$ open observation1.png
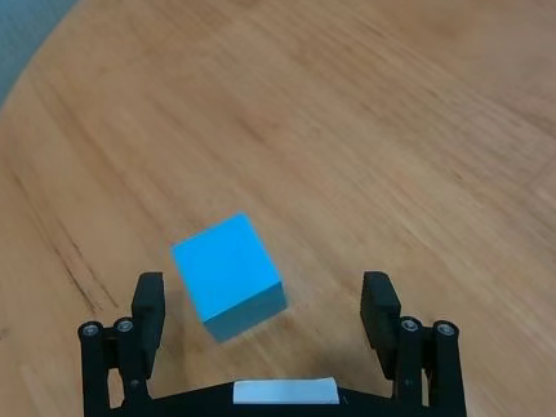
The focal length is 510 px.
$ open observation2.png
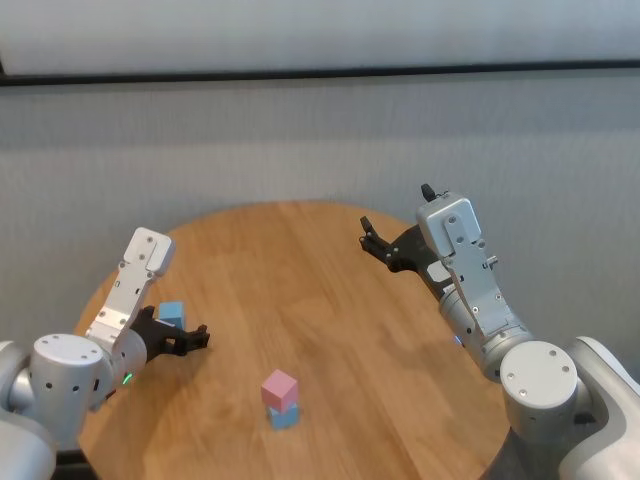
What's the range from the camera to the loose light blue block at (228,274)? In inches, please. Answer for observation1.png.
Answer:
6.8 in
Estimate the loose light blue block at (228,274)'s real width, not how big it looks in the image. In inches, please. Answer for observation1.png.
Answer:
1.2 in
